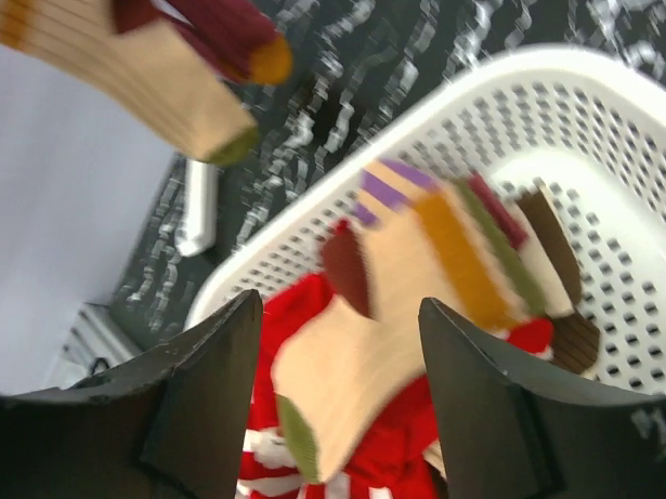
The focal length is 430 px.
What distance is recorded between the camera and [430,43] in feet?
1.296

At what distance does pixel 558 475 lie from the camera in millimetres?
58

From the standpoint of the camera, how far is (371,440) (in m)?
0.249

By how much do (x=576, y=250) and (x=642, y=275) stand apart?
3.9 centimetres

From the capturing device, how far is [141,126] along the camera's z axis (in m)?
0.630

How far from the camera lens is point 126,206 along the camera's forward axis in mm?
653

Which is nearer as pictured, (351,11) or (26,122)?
(351,11)

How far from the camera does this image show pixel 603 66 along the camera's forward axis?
21.1 centimetres

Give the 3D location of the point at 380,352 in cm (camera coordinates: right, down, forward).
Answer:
(2.4, 5.1, 20.9)

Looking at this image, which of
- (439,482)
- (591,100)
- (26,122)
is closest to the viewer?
(591,100)

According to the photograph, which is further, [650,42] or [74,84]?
[74,84]

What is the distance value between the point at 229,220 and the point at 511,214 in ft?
1.103

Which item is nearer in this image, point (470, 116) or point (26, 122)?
point (470, 116)

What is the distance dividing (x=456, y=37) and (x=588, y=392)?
388 millimetres

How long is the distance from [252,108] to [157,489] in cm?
51.8

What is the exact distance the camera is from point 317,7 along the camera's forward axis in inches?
20.32

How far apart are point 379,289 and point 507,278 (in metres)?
0.060

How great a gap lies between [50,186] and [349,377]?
55.2 cm

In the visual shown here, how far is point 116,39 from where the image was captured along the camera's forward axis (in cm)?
29.6

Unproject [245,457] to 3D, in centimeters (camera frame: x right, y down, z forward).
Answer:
(-6.2, 14.7, 29.8)

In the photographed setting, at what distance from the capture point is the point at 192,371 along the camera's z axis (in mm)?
86

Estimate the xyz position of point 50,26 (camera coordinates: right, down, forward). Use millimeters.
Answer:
(-181, -143, 273)

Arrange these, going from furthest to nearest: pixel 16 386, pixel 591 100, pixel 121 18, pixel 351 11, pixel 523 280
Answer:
1. pixel 16 386
2. pixel 351 11
3. pixel 121 18
4. pixel 591 100
5. pixel 523 280
